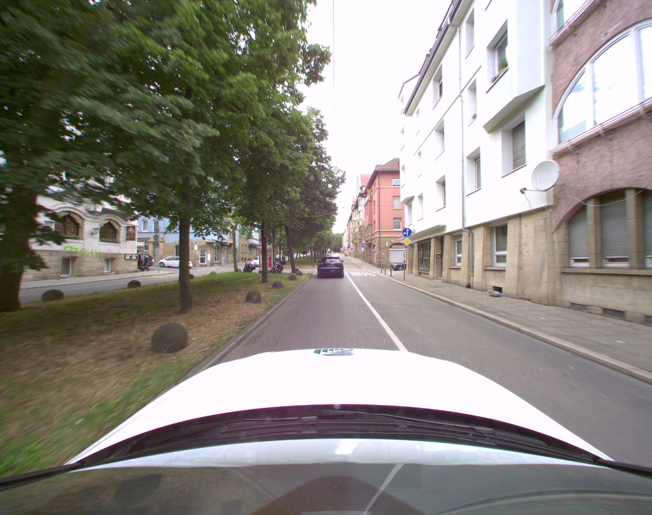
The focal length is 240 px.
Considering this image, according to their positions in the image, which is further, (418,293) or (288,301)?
(418,293)

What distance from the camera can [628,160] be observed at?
5.45m

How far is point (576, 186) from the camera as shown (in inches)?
260

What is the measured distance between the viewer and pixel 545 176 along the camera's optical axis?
7054 millimetres

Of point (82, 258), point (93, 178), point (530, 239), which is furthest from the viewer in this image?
point (82, 258)

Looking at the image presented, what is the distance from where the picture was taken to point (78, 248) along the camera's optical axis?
17.6 meters

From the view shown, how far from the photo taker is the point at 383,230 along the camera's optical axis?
36.5 metres

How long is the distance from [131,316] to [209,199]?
8.83 meters

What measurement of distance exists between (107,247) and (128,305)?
1812cm

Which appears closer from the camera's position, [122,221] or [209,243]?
[122,221]

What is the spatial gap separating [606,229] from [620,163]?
1.54 m

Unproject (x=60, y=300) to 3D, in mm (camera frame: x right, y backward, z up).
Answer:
(-8834, -7996, -1428)

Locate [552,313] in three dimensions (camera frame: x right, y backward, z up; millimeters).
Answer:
(5650, -6203, -1454)

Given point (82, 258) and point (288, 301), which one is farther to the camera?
point (82, 258)

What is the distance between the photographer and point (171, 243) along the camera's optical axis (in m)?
35.1

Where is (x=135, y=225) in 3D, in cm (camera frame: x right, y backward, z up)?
(-1799, -2252, 276)

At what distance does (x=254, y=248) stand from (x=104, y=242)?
37664 mm

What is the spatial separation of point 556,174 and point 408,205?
14.2m

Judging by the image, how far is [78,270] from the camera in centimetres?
1758

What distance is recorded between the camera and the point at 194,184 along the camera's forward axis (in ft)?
13.3

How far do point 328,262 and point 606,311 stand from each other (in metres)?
13.2

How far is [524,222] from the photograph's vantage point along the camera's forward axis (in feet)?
27.6

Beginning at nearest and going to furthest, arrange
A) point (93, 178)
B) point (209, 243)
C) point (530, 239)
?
point (93, 178) < point (530, 239) < point (209, 243)
